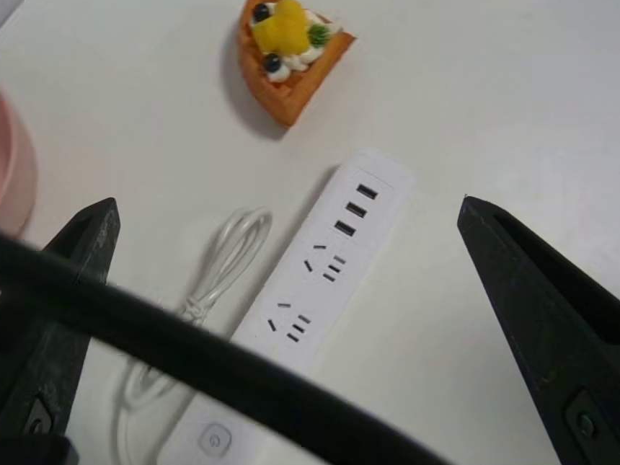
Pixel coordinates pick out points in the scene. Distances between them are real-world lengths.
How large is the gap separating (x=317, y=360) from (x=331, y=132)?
0.16m

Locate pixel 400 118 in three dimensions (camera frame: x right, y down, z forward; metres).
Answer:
(0.065, -0.084, 0.351)

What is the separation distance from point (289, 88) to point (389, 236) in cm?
12.4

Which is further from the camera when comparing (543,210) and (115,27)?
(115,27)

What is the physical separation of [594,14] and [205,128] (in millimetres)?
304

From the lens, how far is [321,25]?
31.9 cm

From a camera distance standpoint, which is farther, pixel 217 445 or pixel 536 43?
pixel 536 43

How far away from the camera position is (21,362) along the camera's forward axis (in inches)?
2.66

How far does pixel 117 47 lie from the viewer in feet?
1.21

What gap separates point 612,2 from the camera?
14.63 inches

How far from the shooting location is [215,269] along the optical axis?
0.32m

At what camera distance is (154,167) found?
342 mm

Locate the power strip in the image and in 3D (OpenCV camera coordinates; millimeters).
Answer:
(306, 288), at (-3, 34, 287)

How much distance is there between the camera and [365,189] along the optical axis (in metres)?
0.30

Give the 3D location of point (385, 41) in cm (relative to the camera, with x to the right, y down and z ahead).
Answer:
(5.7, -14.8, 36.6)

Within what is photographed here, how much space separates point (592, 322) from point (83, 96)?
1.243 feet

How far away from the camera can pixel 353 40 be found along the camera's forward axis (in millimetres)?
349

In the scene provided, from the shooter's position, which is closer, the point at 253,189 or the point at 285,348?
the point at 285,348
